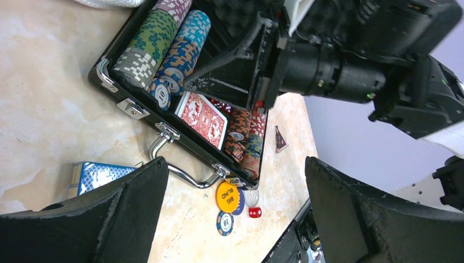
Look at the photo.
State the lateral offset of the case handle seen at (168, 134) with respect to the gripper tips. left 0.078 m
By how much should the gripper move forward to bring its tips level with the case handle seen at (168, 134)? about 0.092 m
